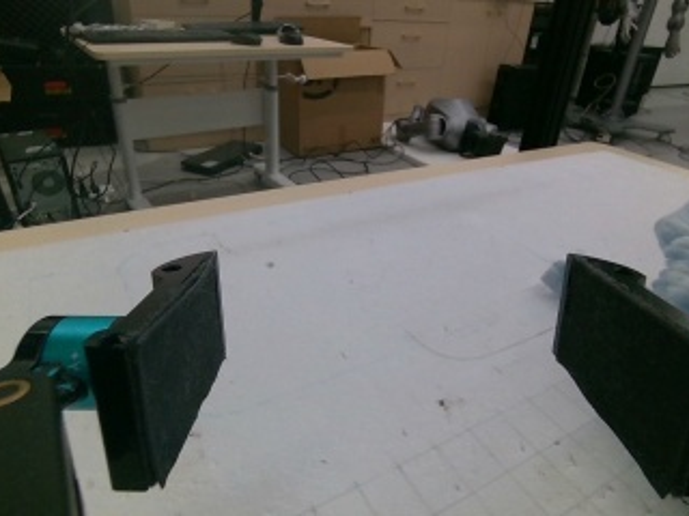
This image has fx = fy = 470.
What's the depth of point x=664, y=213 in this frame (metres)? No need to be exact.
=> Approximately 0.44 metres.
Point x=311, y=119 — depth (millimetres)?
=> Approximately 2353 millimetres.
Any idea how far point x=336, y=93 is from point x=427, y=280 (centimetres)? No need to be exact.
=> Approximately 221 centimetres.
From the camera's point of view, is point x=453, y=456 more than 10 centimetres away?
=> Yes.
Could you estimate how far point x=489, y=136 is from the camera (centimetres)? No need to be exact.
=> Approximately 233 centimetres.
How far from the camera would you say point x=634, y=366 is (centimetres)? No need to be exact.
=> Approximately 8 centimetres.
